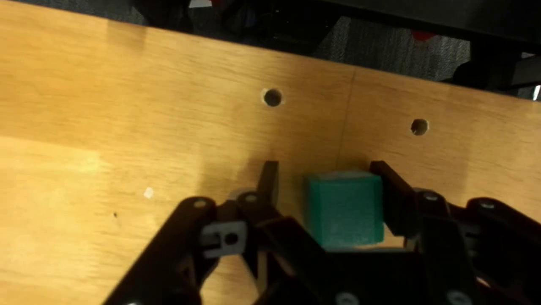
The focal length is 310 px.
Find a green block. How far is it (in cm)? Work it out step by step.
Pixel: (344, 210)
Endpoints: (306, 211), (381, 209)
Span in the image = √((381 - 306)² + (211 - 209)²) = 75 px
Actual span ≈ 3.6 cm
Depth = focal length × actual span / span in the image = 310 × 3.6 / 75 = 14.9 cm
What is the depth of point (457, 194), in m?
0.173
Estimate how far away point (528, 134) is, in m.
0.171
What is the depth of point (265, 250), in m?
0.098
